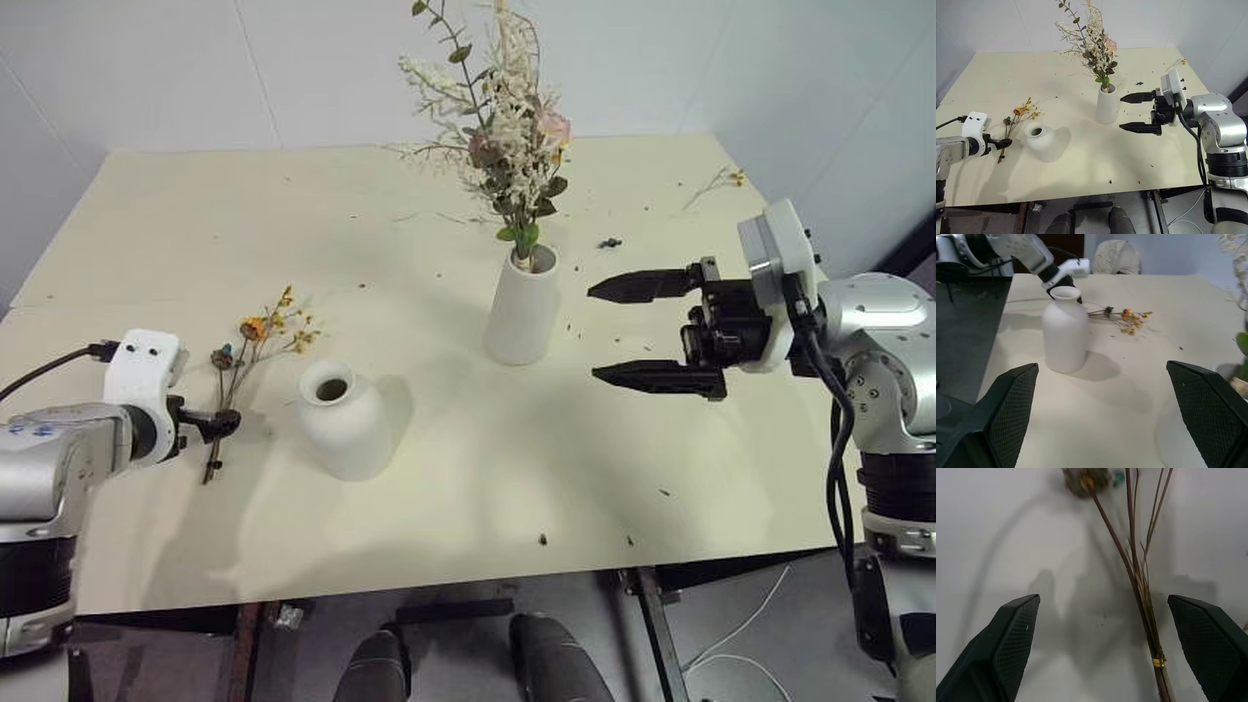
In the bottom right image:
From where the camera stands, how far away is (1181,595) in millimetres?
116

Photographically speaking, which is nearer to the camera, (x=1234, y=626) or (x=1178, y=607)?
(x=1234, y=626)

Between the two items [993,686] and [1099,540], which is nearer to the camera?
[993,686]

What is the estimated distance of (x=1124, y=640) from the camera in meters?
0.115

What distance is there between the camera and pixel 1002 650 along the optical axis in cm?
6.3

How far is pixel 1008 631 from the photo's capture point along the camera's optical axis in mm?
67

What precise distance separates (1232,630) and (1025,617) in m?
0.080

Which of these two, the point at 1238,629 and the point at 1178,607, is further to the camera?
the point at 1178,607

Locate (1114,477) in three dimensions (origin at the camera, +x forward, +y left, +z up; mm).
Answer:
(129, -15, 73)

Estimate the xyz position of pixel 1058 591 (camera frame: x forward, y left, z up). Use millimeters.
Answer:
(129, 23, -4)

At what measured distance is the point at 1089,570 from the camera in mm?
127

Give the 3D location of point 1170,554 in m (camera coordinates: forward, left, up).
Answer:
(0.121, -0.050, 0.020)

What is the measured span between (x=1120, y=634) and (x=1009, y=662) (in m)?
0.067

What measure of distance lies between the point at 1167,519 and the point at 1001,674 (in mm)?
125

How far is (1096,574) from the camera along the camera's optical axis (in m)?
0.126

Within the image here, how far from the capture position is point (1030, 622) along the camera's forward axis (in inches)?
3.57

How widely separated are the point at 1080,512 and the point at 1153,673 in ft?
0.365

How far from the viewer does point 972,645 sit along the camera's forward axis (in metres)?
0.061

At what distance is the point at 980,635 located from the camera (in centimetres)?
6.4

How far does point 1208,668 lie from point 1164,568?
65 mm

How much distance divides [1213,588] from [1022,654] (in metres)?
0.111
